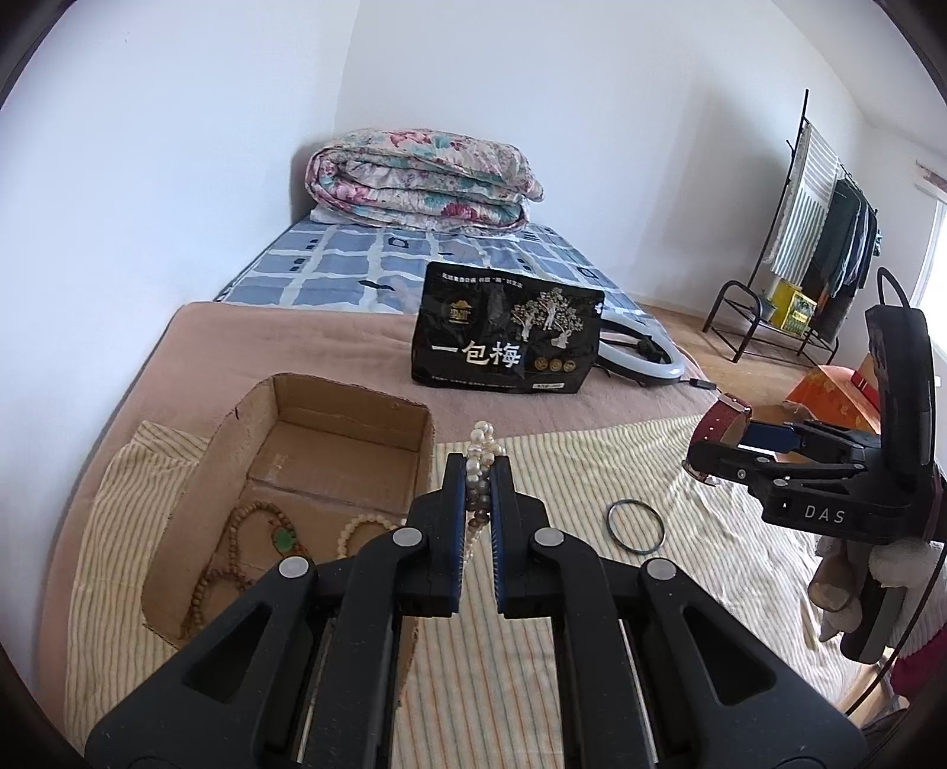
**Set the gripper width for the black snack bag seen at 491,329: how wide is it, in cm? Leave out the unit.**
14.7

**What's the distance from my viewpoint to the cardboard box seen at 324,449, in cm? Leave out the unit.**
32.3

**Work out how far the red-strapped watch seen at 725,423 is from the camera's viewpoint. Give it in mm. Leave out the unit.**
173

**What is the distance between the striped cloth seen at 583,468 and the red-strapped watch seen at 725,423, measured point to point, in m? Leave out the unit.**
0.225

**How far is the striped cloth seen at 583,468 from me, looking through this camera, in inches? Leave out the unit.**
15.1

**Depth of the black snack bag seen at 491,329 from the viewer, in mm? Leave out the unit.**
436

